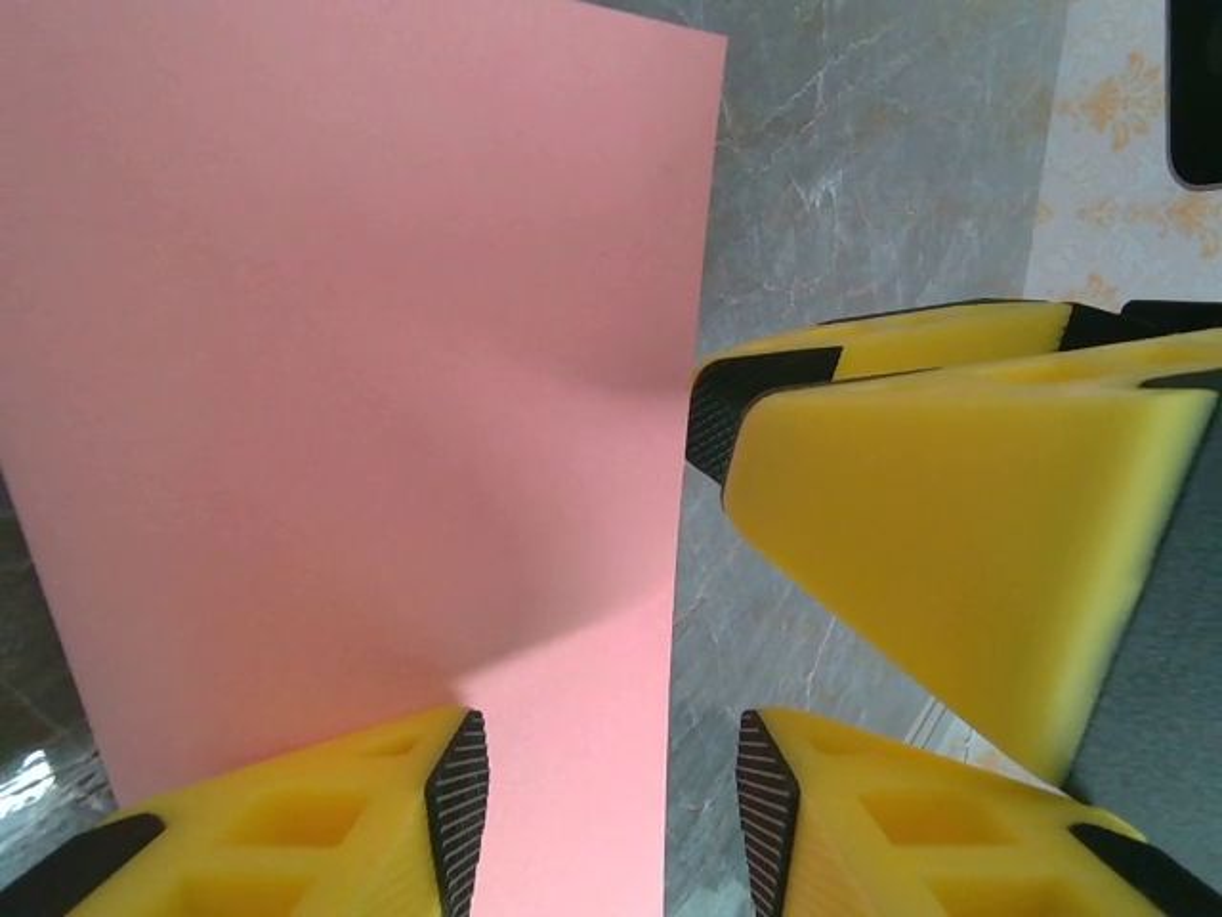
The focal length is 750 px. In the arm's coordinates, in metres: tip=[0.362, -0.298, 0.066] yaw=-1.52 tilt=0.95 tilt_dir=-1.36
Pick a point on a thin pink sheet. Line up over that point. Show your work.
Thin pink sheet: pixel (350, 266)
Where the gripper would land: (471, 672)
Gap right in the picture ≈ -0.009 m
Gap up in the picture ≈ 0.057 m
Picture right, in the arm's axes = (cos(yaw), sin(yaw)) = (cos(-1.52), sin(-1.52)) = (0.051, -0.999)
Picture up, in the arm's axes = (-sin(yaw), cos(yaw)) = (0.999, 0.051)
Move = gap right × picture right + gap up × picture up = -0.009 × (0.051, -0.999) + 0.057 × (0.999, 0.051) = (0.056, 0.012) m
Target = tip + move = (0.362, -0.298) + (0.056, 0.012) = (0.418, -0.286) m
Length of the move = √(0.056² + 0.012²) = 0.057 m
Lined up before moving (within 0.02 m)? 0.057 ≥ 0.02, so no
